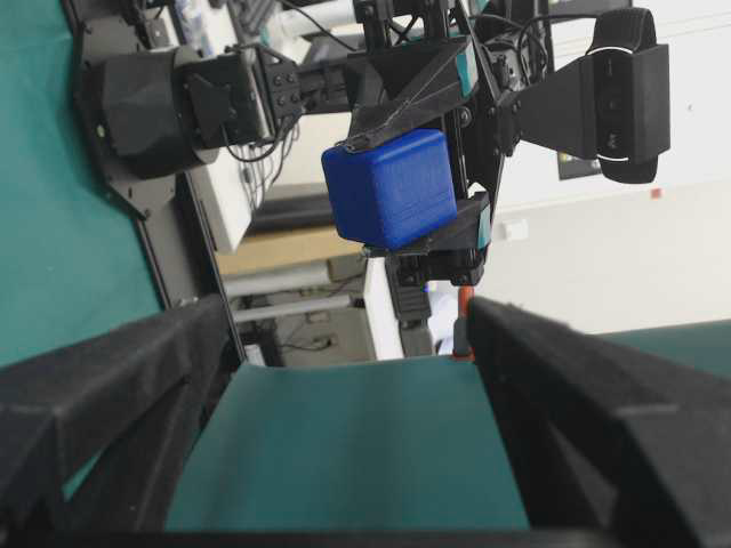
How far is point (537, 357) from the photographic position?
114 millimetres

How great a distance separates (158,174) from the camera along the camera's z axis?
73.2 cm

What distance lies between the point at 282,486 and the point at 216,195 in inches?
18.65

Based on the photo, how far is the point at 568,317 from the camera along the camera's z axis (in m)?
2.75

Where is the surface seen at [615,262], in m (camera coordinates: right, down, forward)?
(0.924, -0.081, 2.687)

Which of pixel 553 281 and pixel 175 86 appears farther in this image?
pixel 553 281

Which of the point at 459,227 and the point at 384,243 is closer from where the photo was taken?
the point at 384,243

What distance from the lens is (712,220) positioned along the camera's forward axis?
262.9 centimetres

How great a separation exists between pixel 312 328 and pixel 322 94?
1.41m

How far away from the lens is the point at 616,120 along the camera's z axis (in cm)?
37.9

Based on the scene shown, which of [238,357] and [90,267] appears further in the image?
[238,357]

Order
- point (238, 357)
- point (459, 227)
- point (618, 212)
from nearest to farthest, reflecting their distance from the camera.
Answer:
point (459, 227) → point (238, 357) → point (618, 212)

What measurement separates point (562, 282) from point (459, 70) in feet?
8.18

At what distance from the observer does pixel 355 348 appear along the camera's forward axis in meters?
2.12

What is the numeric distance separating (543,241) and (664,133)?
7.721ft

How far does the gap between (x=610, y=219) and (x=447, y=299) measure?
2.646ft

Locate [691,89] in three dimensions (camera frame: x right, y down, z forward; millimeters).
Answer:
(1118, -656, 2495)

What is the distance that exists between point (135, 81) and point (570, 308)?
90.41 inches

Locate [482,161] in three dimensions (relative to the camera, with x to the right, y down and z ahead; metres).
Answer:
(0.064, -0.064, 0.387)

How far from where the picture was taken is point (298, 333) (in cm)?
212.6

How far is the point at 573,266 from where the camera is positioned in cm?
269.9

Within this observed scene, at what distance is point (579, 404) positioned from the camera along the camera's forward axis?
0.10m

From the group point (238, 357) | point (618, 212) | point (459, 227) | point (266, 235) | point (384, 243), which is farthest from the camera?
point (618, 212)
